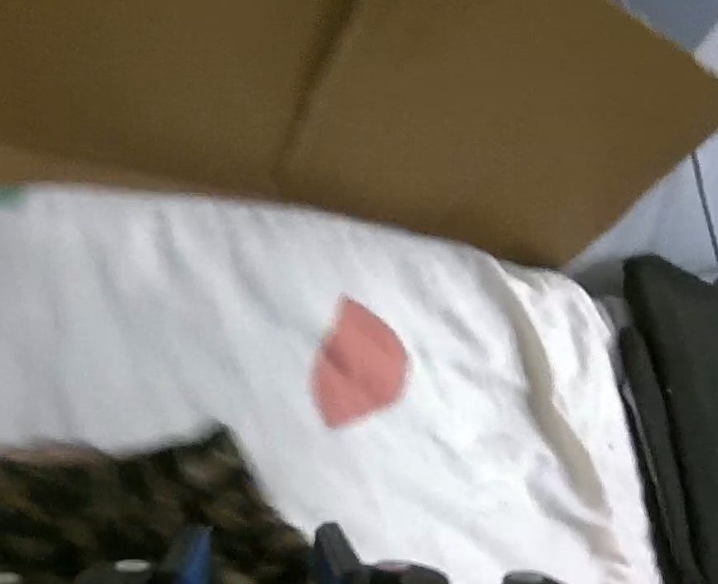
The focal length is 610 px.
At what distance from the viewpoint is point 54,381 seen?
24.1 cm

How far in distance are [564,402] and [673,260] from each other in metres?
0.205

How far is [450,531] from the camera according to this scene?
286 mm

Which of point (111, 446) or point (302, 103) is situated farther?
point (302, 103)

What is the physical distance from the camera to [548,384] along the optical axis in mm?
348

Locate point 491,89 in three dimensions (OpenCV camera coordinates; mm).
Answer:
(70, -105, 297)

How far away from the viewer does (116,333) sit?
268 millimetres

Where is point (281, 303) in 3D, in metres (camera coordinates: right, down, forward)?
(-0.041, 0.006, 0.320)

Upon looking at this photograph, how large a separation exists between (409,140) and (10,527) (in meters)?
0.267

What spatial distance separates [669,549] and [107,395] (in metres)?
0.343

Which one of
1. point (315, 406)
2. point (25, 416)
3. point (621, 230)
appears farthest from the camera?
point (621, 230)

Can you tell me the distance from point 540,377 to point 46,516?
27.9cm

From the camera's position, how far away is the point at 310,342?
315 millimetres

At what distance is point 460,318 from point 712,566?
235mm

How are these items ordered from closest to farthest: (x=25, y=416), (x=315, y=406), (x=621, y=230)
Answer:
(x=25, y=416) → (x=315, y=406) → (x=621, y=230)

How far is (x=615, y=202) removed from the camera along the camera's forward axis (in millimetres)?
385

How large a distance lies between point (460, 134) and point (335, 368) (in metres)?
0.143

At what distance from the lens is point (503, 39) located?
10.82 inches

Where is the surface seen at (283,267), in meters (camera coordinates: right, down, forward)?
(-0.041, -0.014, 0.333)

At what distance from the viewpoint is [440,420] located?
321mm

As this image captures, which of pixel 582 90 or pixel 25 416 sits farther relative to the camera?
pixel 582 90

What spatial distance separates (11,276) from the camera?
0.260 m

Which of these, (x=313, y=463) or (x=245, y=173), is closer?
(x=313, y=463)
